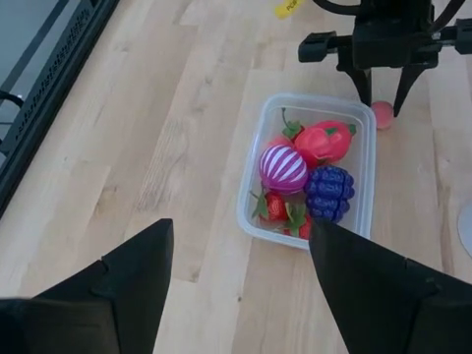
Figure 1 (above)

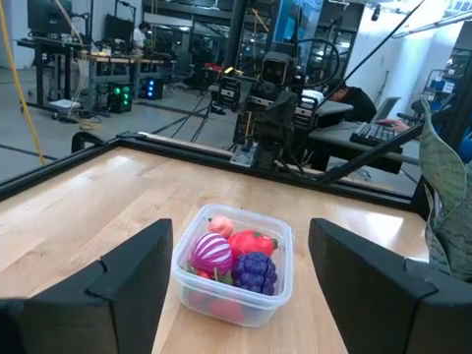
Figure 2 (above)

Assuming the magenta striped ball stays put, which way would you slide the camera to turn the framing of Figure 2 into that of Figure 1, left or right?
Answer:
left
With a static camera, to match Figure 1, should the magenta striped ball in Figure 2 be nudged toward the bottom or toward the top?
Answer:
toward the top
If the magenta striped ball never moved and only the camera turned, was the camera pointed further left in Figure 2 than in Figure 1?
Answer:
no
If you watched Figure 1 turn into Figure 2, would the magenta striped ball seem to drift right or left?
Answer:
left
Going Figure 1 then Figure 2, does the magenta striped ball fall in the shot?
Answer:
yes
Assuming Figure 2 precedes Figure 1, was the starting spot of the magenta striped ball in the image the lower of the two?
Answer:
yes
